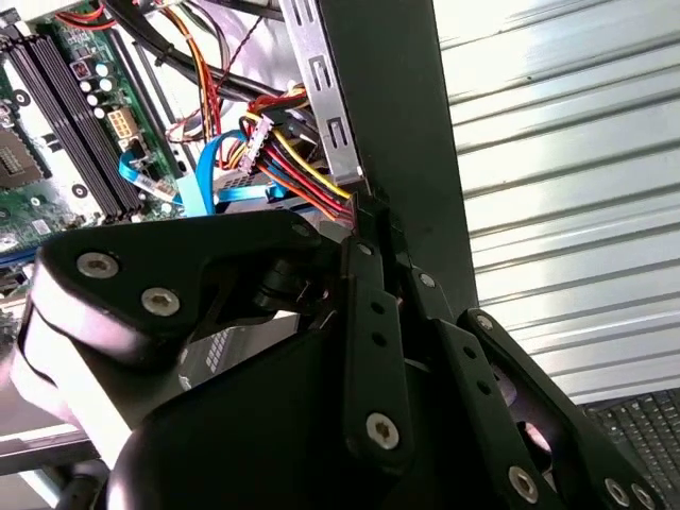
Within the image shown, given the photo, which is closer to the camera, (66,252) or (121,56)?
(66,252)

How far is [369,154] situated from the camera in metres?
0.162

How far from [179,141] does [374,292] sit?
27.2cm

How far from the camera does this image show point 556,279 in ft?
1.323

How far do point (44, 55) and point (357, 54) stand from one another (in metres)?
0.255

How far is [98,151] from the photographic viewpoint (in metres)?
0.315

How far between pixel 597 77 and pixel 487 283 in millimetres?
193

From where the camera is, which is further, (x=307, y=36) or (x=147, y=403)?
(x=307, y=36)

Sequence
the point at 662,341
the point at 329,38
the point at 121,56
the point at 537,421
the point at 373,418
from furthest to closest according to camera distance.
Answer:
the point at 662,341 > the point at 121,56 > the point at 329,38 > the point at 537,421 > the point at 373,418

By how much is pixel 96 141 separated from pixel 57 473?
0.477 meters

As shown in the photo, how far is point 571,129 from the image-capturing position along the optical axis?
32.9 centimetres

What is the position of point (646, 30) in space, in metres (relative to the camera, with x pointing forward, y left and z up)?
(0.292, -0.216, 0.156)

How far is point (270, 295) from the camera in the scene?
110 millimetres

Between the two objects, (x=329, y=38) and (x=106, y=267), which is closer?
(x=106, y=267)

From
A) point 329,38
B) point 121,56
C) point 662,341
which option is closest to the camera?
point 329,38

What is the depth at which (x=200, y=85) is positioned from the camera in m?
0.246

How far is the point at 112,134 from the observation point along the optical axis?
0.314 m

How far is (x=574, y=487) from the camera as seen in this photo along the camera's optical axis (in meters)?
0.082

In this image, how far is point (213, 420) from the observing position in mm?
62

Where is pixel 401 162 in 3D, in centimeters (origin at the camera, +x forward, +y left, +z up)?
(16.3, -2.4, 3.5)

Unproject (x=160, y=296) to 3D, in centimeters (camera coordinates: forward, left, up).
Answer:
(7.3, 3.1, -0.8)

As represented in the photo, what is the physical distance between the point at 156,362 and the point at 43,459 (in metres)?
0.266

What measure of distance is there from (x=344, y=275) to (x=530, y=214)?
0.312 metres
